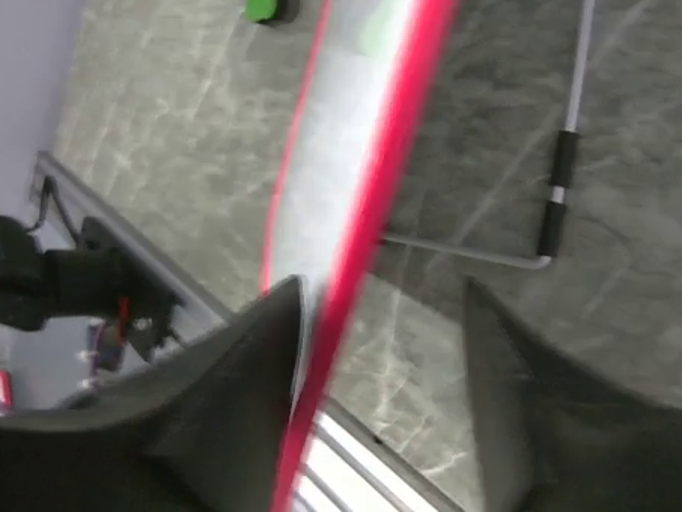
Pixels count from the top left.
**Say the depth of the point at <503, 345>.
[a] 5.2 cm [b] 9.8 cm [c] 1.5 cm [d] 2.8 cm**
[b]

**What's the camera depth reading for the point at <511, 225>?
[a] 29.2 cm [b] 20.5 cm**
[a]

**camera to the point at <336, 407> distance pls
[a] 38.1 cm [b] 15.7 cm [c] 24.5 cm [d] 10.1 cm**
[a]

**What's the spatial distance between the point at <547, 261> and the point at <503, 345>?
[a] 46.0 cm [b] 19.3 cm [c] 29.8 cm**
[b]

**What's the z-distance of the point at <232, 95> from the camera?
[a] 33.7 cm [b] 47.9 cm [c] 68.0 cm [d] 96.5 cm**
[b]

